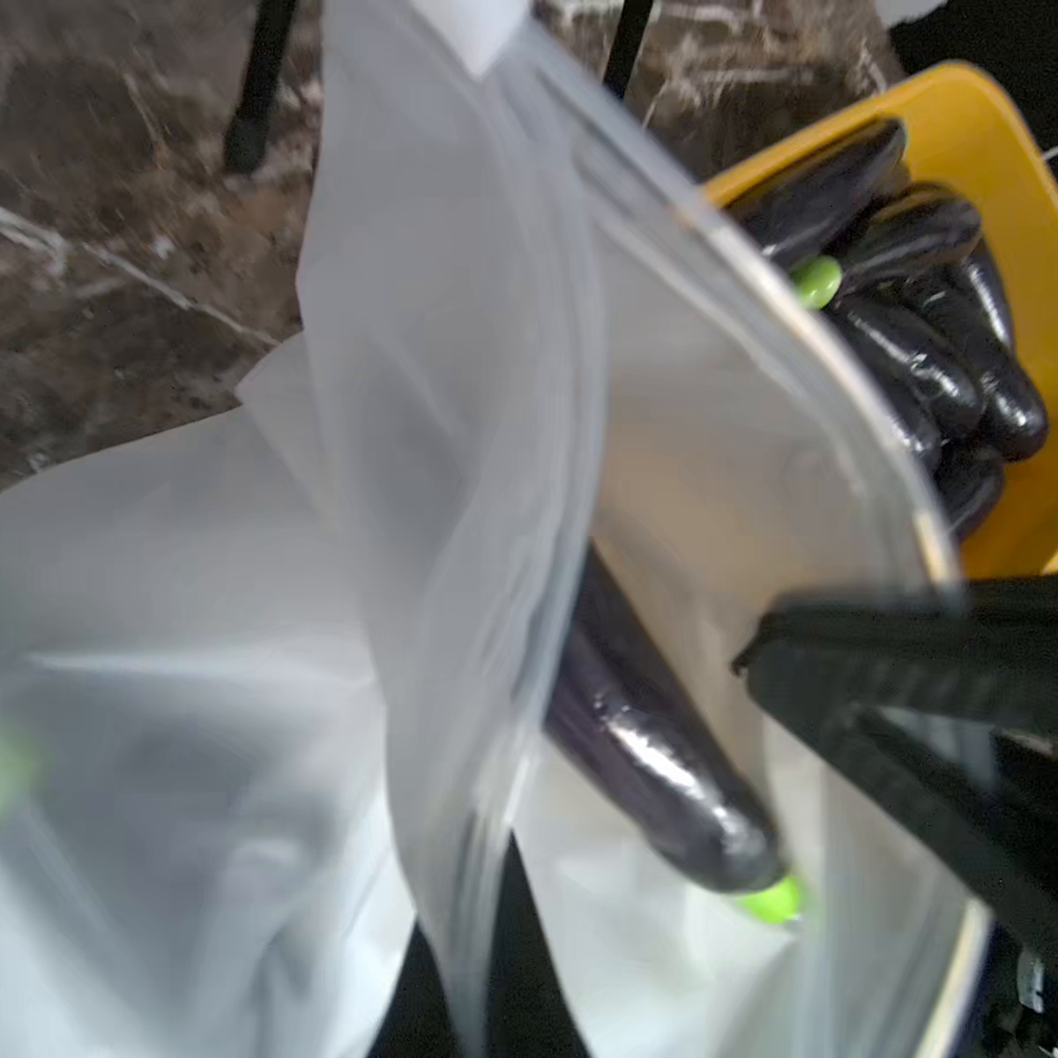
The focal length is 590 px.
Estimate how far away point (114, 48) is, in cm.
26.8
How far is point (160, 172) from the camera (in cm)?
26.7
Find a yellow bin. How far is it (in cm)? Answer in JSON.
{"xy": [971, 148], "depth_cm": 37.3}
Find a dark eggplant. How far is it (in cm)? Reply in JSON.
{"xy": [818, 192], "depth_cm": 29.7}
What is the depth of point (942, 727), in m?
0.089
